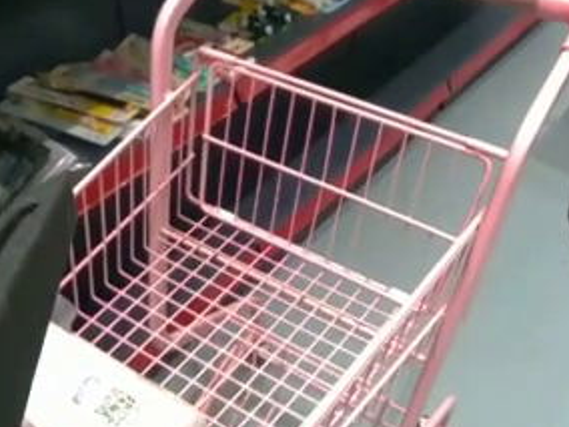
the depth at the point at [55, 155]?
approximately 1.005 m
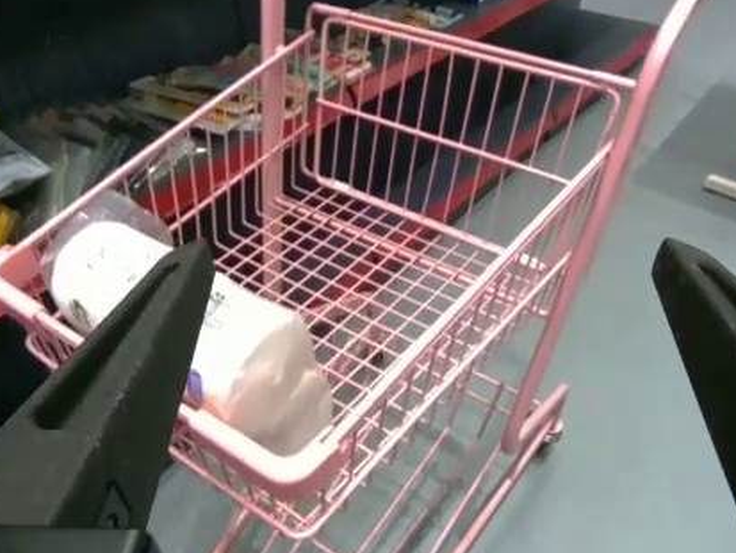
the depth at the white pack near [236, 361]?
approximately 0.323 m
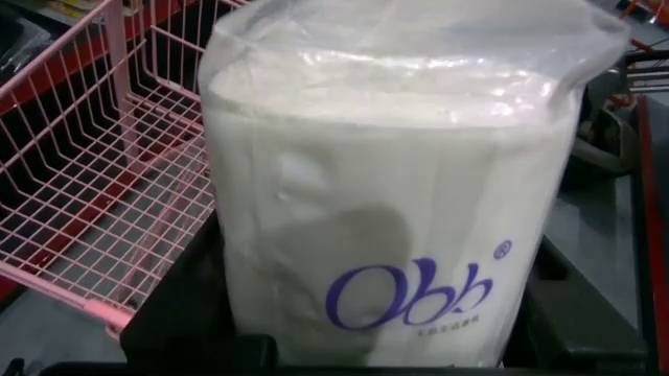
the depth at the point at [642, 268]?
approximately 1.204 m
